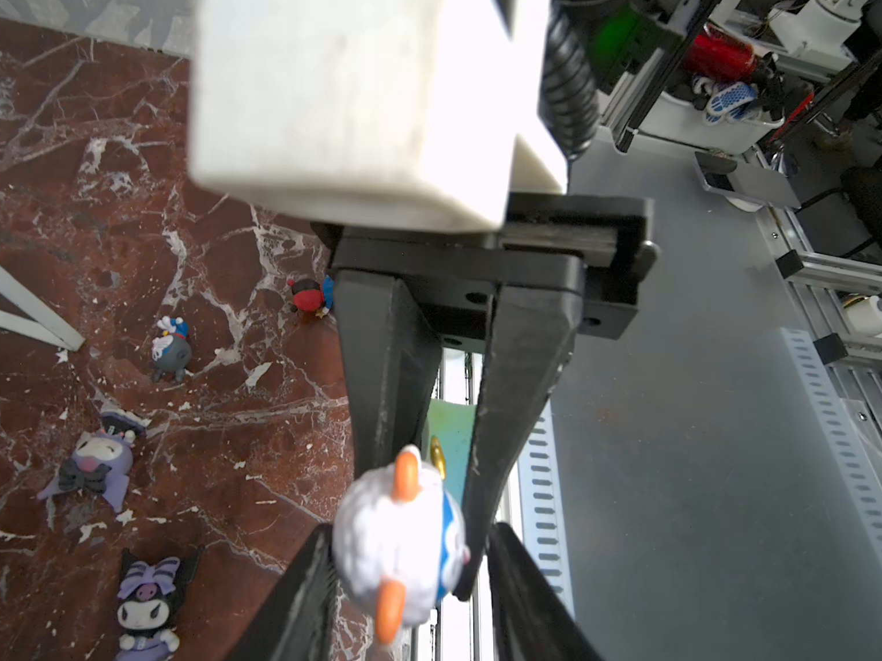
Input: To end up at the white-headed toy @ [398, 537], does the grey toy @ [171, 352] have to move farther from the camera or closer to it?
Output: closer
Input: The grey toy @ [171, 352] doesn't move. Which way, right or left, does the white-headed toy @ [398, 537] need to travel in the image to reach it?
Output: left
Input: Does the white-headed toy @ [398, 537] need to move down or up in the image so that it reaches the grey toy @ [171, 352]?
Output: up
